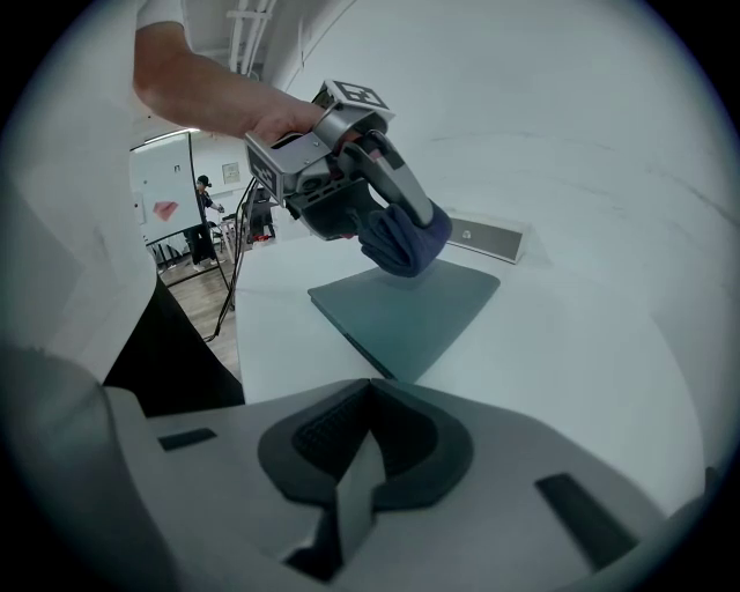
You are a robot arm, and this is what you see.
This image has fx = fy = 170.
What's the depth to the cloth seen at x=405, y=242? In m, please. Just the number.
0.144

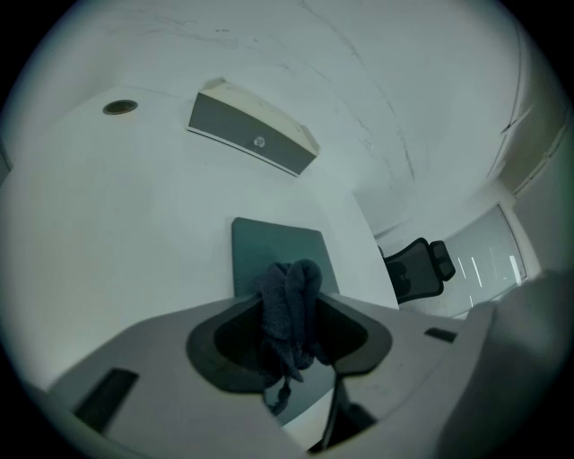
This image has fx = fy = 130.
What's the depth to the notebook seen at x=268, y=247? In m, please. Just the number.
0.137

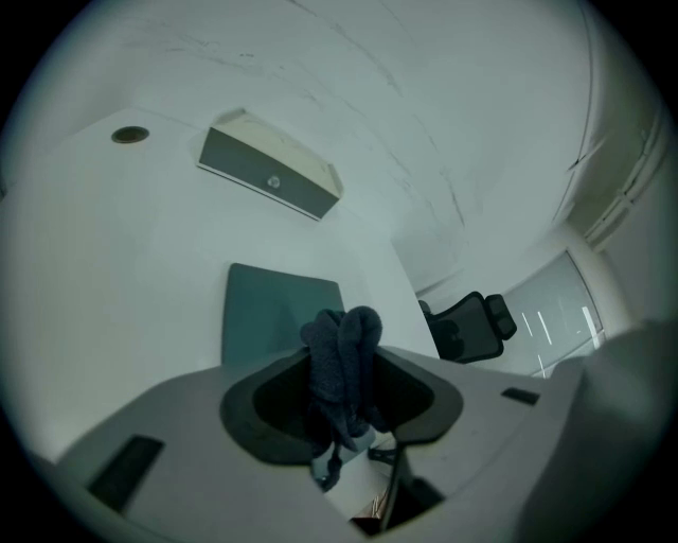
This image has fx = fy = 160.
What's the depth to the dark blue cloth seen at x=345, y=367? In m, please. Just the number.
0.082

